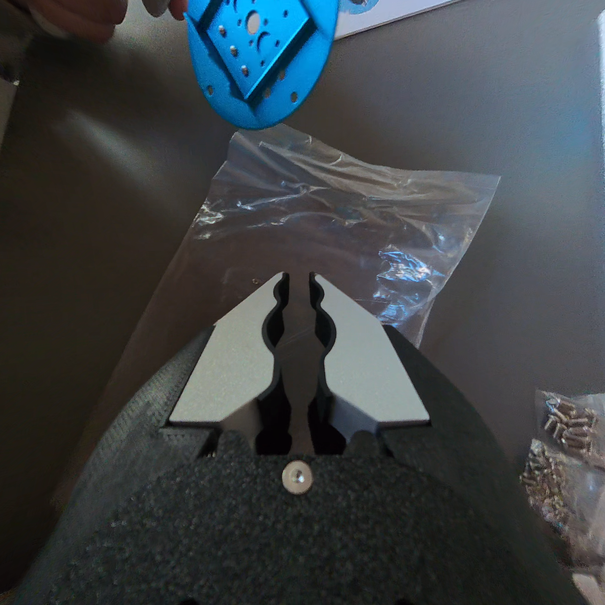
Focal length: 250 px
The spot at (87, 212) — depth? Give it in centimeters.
18.4cm
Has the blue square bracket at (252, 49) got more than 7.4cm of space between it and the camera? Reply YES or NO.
YES
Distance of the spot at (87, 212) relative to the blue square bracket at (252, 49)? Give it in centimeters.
15.7cm
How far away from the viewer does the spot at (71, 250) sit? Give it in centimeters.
18.1cm
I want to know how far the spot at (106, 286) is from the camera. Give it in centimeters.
17.7cm
